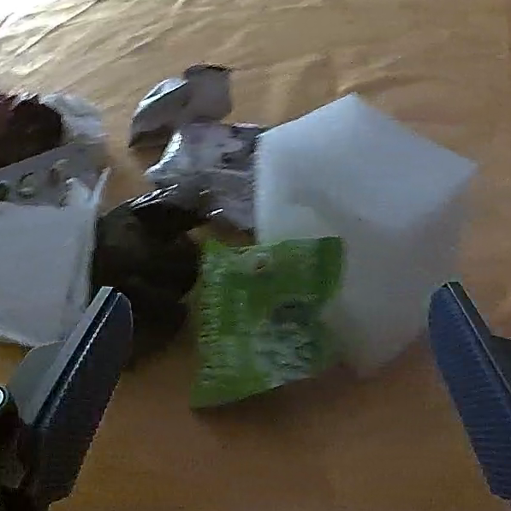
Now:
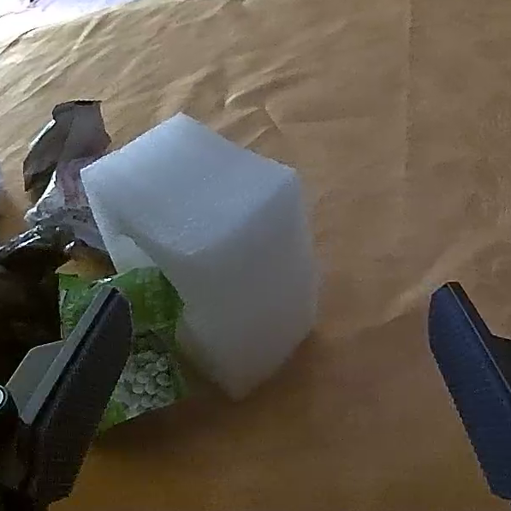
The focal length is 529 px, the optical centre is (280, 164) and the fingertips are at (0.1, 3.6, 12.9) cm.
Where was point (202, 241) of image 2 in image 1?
[398, 219]
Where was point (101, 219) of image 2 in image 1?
[266, 186]
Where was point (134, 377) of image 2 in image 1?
[277, 347]
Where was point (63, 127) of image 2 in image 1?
[190, 90]
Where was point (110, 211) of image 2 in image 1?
[288, 179]
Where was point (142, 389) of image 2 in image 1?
[284, 359]
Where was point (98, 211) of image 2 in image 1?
[266, 177]
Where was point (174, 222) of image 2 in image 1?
[367, 197]
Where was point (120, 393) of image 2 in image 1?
[262, 362]
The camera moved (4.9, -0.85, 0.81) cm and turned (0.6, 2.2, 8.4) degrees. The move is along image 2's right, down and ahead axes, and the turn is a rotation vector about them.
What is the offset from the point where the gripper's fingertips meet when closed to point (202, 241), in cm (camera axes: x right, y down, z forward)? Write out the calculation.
Match in image 1: (398, 219)
Lens distortion: small
Corrected for the turn = (398, 219) rotated by (-0.6, -2.2, -8.4) degrees = (384, 208)
Disparity in x = 384 - 202 = 182 px
Pixels from centre = 384 - 280 = 104 px
Depth = (focal length · move right - pixels from centre · move ahead) / disparity = (529 · 4.9 - 104 · 0.81) / 182 = (2592.1 - 84.24) / 182 = 2507.86 / 182 = 13.8 cm
Right of the camera = (x - centre x) · depth / focal length = (202 - 280) · 13.8 / 529 = -2.0 cm
Down from the camera = (y - centre y) · depth / focal length = (241 - 164) · 13.8 / 529 = 2.0 cm
Offset = (right, down, depth) - fingertips = (-2.0, 2.0, 13.8) - (0.1, 3.6, 12.9) = (-2.1, -1.6, 0.9) cm
Between the fingers? maybe
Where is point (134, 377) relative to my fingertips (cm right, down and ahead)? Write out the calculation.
Match in image 1: (277, 347)
Lens distortion: too large to triangulate
Estimated depth ≈ 15.7 cm
Right of the camera ≈ -4.7 cm
Down from the camera ≈ 6.9 cm
Offset = (right, down, depth) - fingertips = (-4.7, 6.9, 15.7) - (0.1, 3.6, 12.9) = (-4.8, 3.3, 2.8) cm
Between the fingers? no
